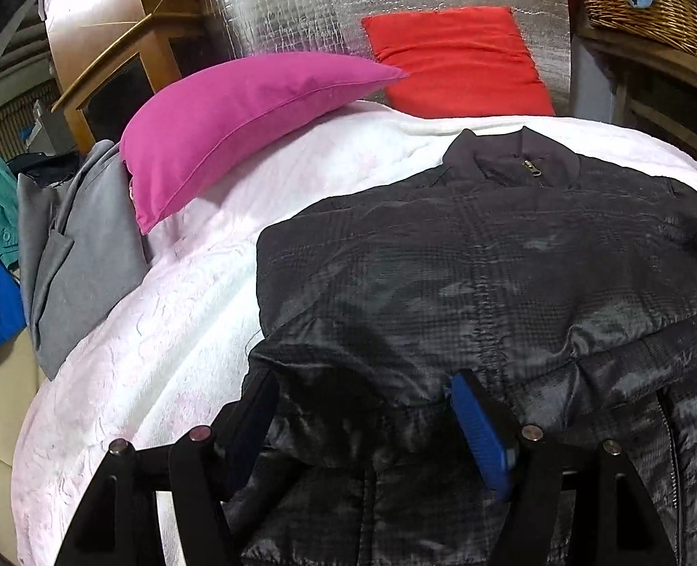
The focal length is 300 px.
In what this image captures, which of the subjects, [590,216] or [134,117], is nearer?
[590,216]

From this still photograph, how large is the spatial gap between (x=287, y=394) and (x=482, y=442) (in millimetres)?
88

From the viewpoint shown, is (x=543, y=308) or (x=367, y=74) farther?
(x=367, y=74)

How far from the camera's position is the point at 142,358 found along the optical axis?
0.237 metres

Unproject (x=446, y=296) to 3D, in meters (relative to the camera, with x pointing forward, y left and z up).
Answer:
(0.145, -0.049, -0.007)

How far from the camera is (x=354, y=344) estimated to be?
0.136m

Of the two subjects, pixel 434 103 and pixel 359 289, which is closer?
pixel 359 289

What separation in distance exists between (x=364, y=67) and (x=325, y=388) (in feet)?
1.336

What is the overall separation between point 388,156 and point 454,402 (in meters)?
0.358

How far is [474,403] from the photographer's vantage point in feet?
0.283

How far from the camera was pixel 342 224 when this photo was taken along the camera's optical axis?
214mm

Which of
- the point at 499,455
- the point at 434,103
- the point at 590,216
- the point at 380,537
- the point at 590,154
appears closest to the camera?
the point at 499,455

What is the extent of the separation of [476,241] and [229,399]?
0.190 metres

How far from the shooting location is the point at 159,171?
26.7cm

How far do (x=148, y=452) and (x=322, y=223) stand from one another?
0.189 metres

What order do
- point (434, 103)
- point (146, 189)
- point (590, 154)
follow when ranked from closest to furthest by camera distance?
point (146, 189)
point (590, 154)
point (434, 103)

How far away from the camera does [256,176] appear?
0.386 meters

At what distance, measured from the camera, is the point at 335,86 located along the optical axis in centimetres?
32.7

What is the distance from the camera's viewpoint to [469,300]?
0.140 metres

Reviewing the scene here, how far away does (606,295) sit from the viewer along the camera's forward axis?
0.371 feet

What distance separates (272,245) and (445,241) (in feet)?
0.432

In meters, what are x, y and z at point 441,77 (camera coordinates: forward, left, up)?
(0.515, -0.193, 0.447)

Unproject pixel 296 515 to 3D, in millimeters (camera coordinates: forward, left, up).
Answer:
(106, 25, -106)
